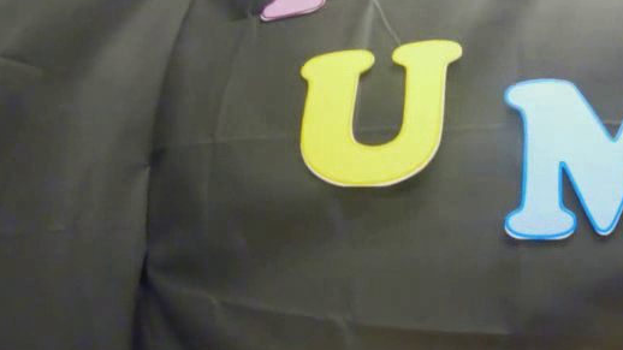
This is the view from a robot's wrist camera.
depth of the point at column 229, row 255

86.2 cm.

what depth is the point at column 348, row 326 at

69.6 cm.

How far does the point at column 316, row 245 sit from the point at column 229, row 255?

23.7 cm.

